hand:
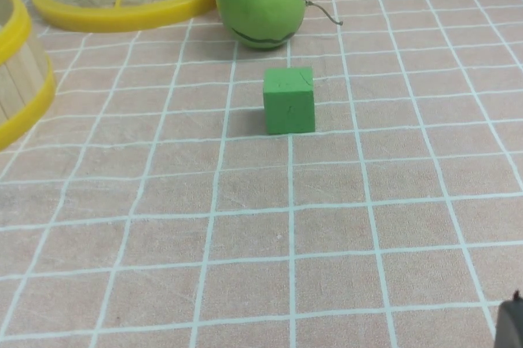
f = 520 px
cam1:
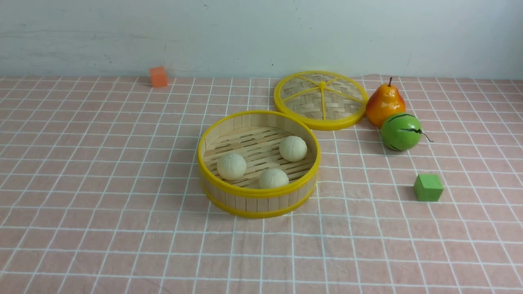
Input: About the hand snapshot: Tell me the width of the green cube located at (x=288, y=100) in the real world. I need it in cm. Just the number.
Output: 3.6
